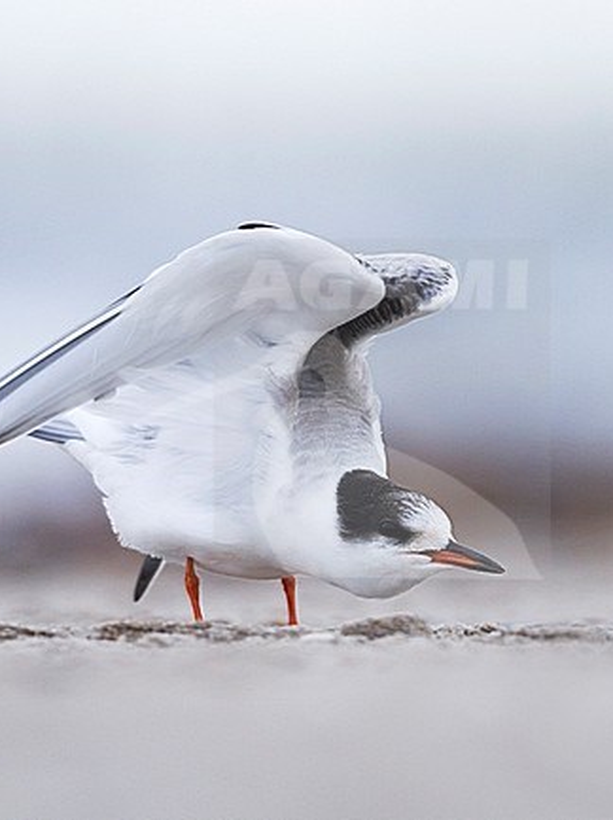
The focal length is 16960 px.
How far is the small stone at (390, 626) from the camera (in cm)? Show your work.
Endpoints: (339, 631), (428, 624)
Actual size: about 3.7 cm
Size in the image = sqrt((428 - 339)^2 + (631 - 624)^2) = 89 px
Distance from the camera = focal length * actual size / size in the image = 16960 * 3.7 / 89 = 705.1 cm
